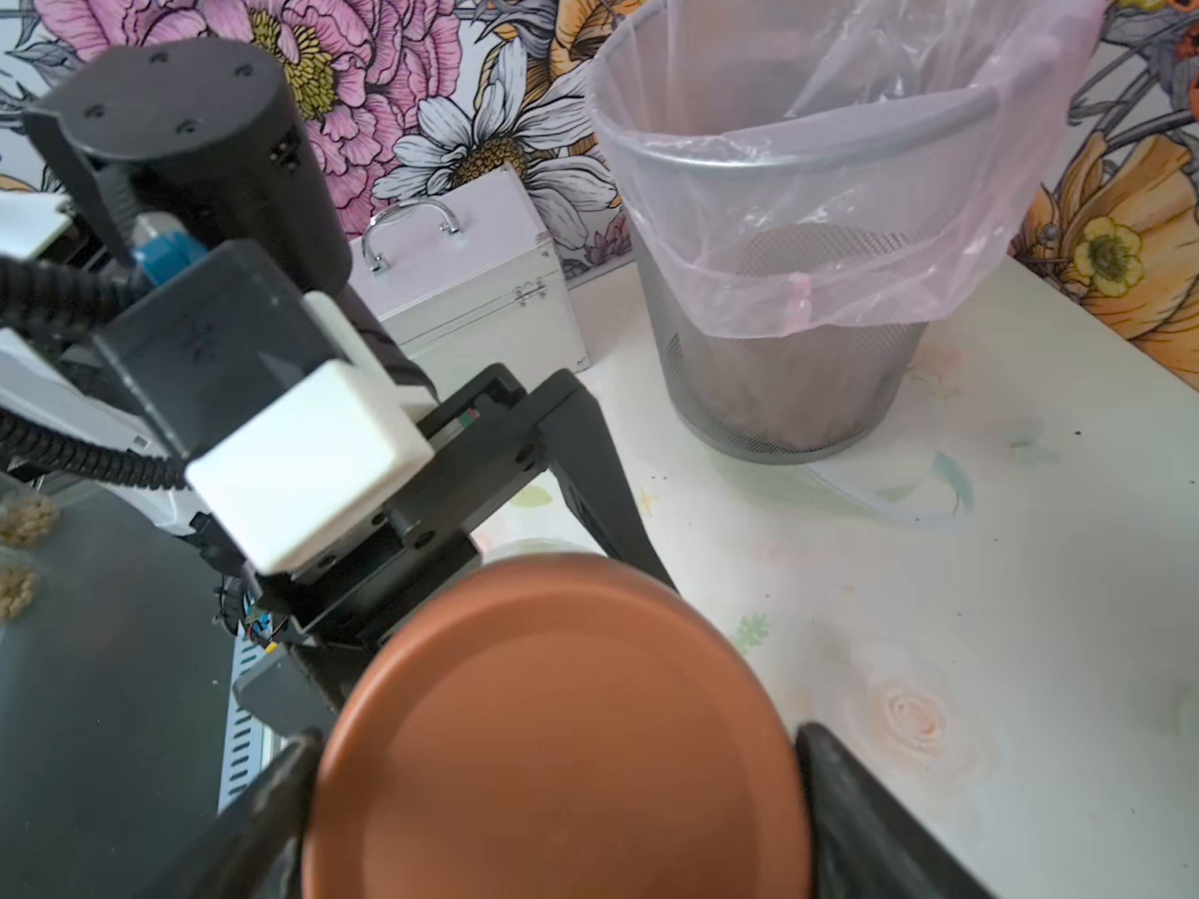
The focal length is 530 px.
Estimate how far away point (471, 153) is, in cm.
60.2
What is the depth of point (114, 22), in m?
0.454
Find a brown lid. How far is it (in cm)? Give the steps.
Location: (558, 749)
Edges: (336, 727), (783, 727)
Apparent size = 783 − 336 = 447 px
Physical size ≈ 6.5 cm
Distance = focal length × physical size ÷ apparent size = 530 × 6.5 ÷ 447 = 7.7 cm
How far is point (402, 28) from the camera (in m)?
0.509
